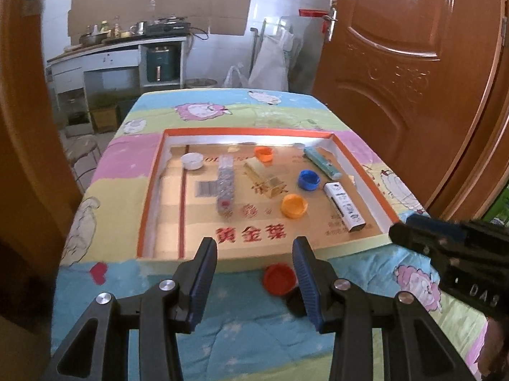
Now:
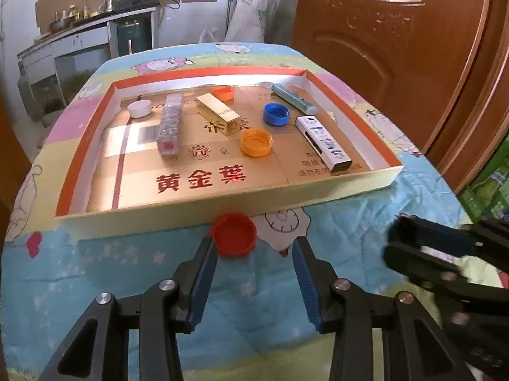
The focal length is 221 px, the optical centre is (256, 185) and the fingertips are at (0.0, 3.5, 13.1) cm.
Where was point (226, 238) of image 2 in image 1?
[273, 282]
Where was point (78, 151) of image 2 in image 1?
[146, 200]
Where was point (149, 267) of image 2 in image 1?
[215, 301]
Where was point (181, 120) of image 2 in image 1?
[233, 182]
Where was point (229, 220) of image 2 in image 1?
[276, 269]
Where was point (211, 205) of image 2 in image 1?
[261, 256]
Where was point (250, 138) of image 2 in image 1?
[289, 202]
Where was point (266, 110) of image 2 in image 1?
[300, 176]
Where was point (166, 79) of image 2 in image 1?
[213, 133]
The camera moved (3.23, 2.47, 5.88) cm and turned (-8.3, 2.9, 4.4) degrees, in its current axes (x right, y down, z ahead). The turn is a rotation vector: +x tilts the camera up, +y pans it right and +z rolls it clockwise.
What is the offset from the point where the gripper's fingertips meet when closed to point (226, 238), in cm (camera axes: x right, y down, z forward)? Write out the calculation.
Match in image 1: (273, 282)
Lens distortion: too large to triangulate
Depth by eye ≈ 14.4 cm
Right of the camera ≈ -2.1 cm
Down from the camera ≈ 3.5 cm
Offset = (right, down, depth) - fingertips = (-2.1, 3.5, 14.4) - (0.0, 3.5, 13.1) = (-2.1, 0.0, 1.3) cm
Between the fingers? maybe
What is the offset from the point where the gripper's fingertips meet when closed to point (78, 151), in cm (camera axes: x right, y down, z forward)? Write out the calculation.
Match in image 1: (146, 200)
Lens distortion: too large to triangulate
Depth by eye ≈ 14.8 cm
Right of the camera ≈ -15.9 cm
Down from the camera ≈ -3.0 cm
Offset = (right, down, depth) - fingertips = (-15.9, -3.0, 14.8) - (0.0, 3.5, 13.1) = (-15.9, -6.5, 1.7) cm
Between the fingers? no
